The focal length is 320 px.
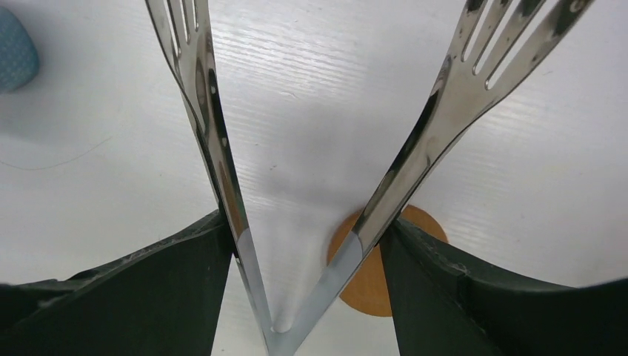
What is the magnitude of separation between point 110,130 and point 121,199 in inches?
1.92

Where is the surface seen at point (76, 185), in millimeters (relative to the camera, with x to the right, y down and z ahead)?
(-166, 6, 224)

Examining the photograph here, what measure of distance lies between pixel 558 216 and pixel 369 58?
18.1 cm

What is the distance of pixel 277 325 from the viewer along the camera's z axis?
0.25 metres

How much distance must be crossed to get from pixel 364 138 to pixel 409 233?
11.6cm

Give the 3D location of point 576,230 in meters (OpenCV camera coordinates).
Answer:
(0.197, 0.040, 0.235)

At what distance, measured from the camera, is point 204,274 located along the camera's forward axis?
10.8 centimetres

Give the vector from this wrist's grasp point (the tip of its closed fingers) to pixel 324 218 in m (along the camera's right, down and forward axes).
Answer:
(0.012, 0.012, 0.081)

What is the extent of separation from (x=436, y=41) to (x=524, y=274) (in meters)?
0.19

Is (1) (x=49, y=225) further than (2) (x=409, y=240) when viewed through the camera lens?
Yes

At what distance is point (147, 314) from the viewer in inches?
2.76

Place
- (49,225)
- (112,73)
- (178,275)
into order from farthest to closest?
(49,225)
(112,73)
(178,275)

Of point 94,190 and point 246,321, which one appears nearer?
point 94,190

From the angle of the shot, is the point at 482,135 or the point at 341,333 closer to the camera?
the point at 482,135

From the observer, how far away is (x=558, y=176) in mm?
225

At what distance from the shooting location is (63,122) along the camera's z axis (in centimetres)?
21.3

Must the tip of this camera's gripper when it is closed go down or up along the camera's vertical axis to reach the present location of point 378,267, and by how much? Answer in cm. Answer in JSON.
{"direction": "down", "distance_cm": 4.8}

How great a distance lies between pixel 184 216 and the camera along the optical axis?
0.23 meters

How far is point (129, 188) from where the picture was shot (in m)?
0.22

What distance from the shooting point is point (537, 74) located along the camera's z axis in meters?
0.21

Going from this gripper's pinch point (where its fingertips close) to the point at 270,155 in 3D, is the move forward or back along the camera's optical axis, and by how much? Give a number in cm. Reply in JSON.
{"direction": "forward", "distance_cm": 7.0}

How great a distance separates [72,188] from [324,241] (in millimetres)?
184

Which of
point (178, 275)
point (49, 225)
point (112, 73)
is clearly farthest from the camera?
point (49, 225)

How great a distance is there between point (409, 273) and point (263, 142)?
14.2cm

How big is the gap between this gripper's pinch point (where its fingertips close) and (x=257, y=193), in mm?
85

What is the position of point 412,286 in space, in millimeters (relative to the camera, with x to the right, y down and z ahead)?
(32, 35, 101)

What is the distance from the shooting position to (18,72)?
0.19 meters
